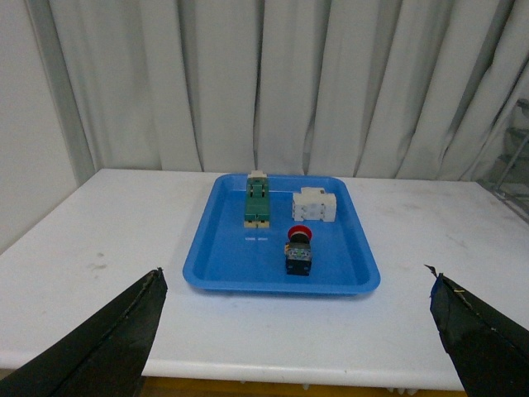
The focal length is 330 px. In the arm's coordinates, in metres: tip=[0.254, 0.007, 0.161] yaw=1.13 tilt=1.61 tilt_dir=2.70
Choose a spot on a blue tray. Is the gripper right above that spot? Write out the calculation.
Blue tray: pixel (232, 256)
Where the gripper would land: below the picture
Gap right in the picture ≈ -0.052 m
Gap up in the picture ≈ 0.329 m
Picture right, in the arm's axes = (cos(yaw), sin(yaw)) = (cos(1.13), sin(1.13)) = (0.427, 0.904)
Picture up, in the arm's axes = (-sin(yaw), cos(yaw)) = (-0.904, 0.427)
Move = gap right · picture right + gap up · picture up = -0.052 · (0.427, 0.904) + 0.329 · (-0.904, 0.427) = (-0.320, 0.093) m
Goal = tip + move = (0.254, 0.007) + (-0.320, 0.093) = (-0.066, 0.100) m
Length of the move = √((-0.320)² + 0.093²) = 0.333 m
Lined up (within 0.02 m)? 0.333 ≥ 0.02, so no
